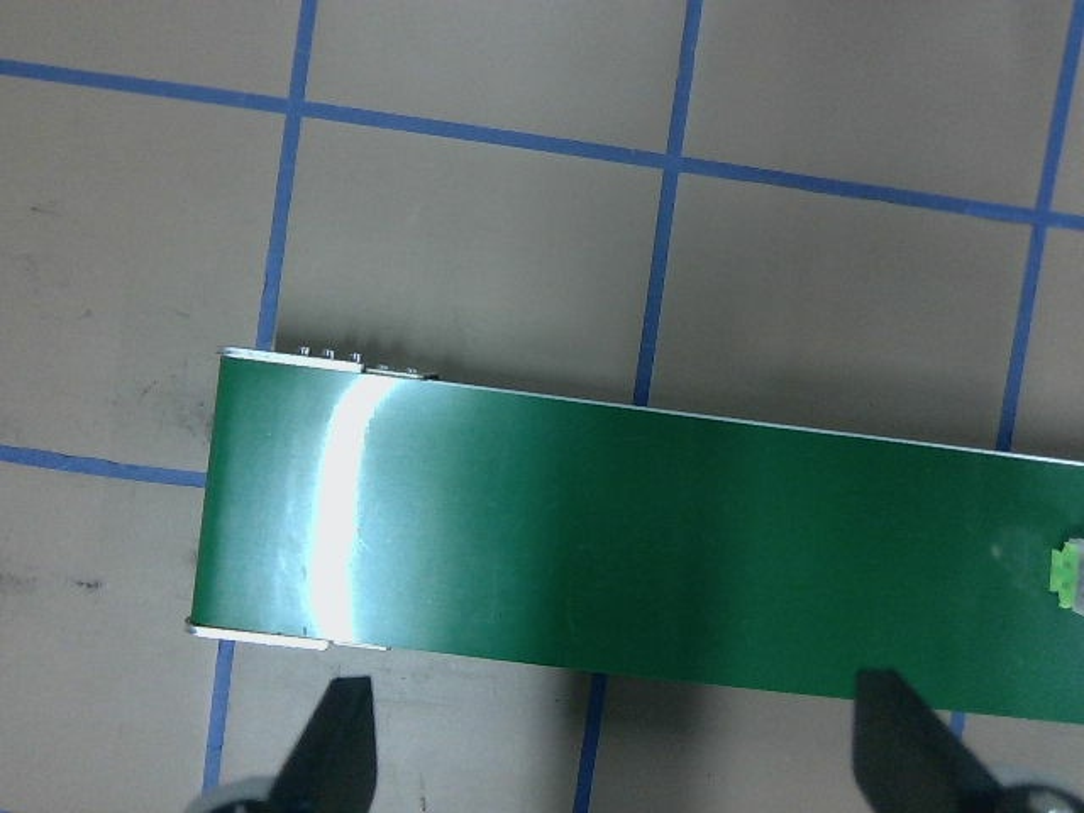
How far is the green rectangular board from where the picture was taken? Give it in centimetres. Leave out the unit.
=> 43.5
